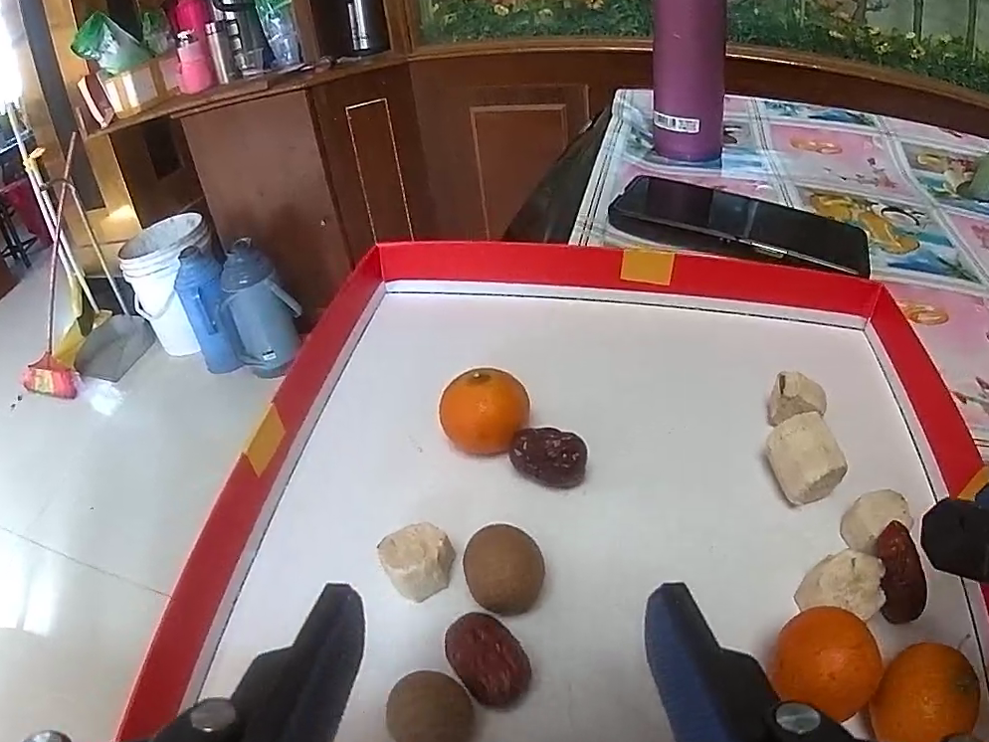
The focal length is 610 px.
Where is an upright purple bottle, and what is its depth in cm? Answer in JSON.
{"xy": [687, 42], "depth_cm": 39.5}
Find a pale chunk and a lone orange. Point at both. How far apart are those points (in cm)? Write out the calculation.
Pale chunk: pixel (415, 561), depth ≈ 17.1 cm
Lone orange: pixel (485, 412), depth ≈ 20.3 cm
Difference in the image plane ≈ 4.8 cm
Depth difference = 20.3 - 17.1 = 3.2 cm
Total distance = √(difference in the image plane² + depth difference²) = √(4.8² + 3.2²) = 5.8 cm
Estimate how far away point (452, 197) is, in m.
1.451
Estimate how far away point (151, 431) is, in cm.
147.2
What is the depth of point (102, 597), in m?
1.097
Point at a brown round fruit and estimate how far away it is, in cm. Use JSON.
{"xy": [430, 713], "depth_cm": 13.8}
